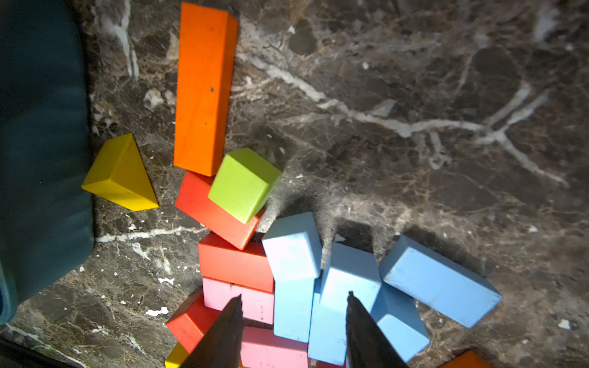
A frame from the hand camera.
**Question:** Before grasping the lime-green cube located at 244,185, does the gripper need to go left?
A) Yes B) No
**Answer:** A) Yes

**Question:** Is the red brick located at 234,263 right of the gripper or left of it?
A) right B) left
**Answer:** B) left

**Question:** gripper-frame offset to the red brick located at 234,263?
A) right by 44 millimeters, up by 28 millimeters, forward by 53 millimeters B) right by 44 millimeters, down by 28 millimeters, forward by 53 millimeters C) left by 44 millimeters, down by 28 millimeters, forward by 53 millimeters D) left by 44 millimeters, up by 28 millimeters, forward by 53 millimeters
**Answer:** C) left by 44 millimeters, down by 28 millimeters, forward by 53 millimeters

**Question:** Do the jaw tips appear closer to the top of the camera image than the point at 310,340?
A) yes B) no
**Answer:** A) yes

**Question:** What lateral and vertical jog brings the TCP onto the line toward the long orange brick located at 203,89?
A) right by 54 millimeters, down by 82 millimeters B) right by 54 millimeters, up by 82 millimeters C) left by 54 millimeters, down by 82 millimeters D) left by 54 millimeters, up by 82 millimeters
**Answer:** D) left by 54 millimeters, up by 82 millimeters

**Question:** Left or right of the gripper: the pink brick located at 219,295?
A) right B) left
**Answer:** B) left

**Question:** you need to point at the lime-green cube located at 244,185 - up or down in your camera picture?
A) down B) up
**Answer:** B) up

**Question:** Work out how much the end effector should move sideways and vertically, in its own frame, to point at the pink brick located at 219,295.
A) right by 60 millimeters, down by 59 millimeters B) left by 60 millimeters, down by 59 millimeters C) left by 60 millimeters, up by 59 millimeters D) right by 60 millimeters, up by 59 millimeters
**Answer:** B) left by 60 millimeters, down by 59 millimeters

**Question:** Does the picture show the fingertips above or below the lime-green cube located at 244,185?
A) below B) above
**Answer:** A) below

